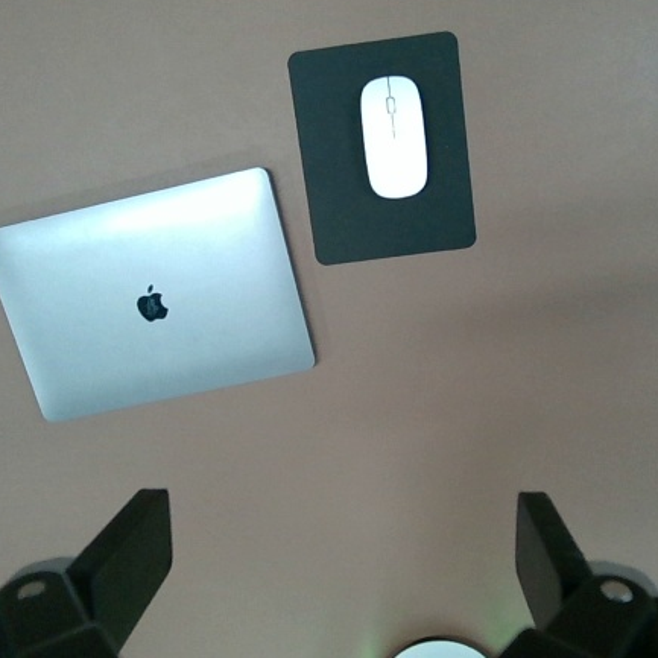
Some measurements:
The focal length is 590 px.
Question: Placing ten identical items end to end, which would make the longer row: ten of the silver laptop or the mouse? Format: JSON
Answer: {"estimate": "the silver laptop"}

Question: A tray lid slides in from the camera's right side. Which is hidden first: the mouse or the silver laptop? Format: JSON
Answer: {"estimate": "the mouse"}

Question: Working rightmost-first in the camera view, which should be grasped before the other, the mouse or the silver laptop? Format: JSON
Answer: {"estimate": "the mouse"}

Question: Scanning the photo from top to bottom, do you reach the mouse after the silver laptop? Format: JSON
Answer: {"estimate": "no"}

